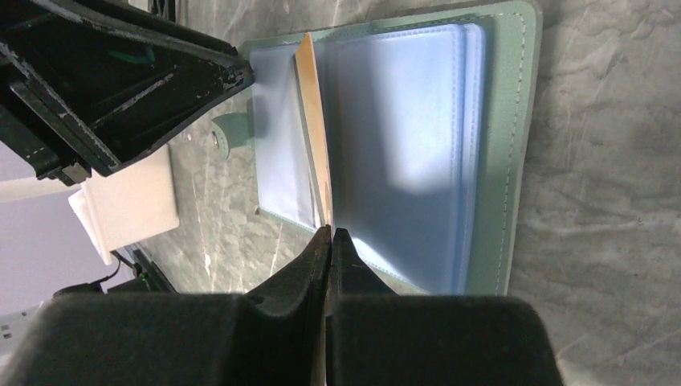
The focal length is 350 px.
* **the surface at (413, 174) compared to the surface at (198, 142), nearer:** The surface at (413, 174)
* **depth reading for the surface at (638, 238):** 9.0 cm
* **the surface at (152, 35) depth estimate:** 14.7 cm
* **the surface at (651, 77) depth estimate:** 8.0 cm
